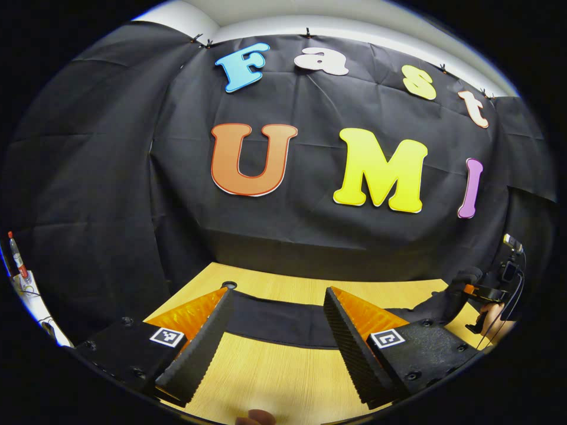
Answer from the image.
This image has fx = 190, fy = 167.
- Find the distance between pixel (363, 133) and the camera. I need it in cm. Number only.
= 55.1
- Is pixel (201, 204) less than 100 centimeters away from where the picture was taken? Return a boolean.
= True
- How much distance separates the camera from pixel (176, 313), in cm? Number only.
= 8.8
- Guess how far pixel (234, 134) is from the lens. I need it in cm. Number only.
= 63.2
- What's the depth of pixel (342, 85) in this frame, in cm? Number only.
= 53.8
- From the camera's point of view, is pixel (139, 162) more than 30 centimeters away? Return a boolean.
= True
